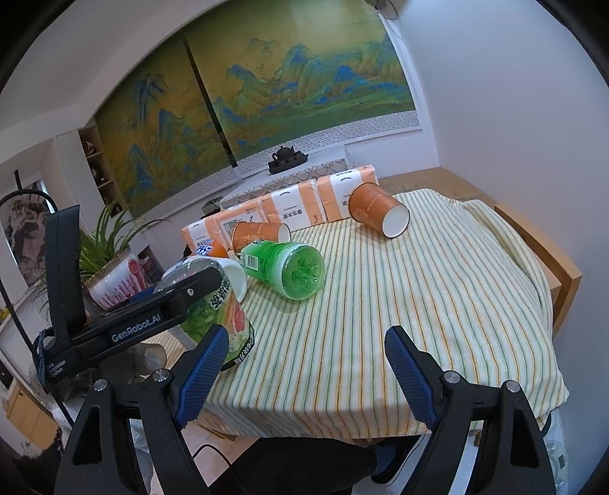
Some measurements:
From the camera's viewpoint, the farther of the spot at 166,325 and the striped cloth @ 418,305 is the striped cloth @ 418,305.
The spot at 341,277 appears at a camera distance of 29.9 centimetres.
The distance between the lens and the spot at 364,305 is 24.4 centimetres.
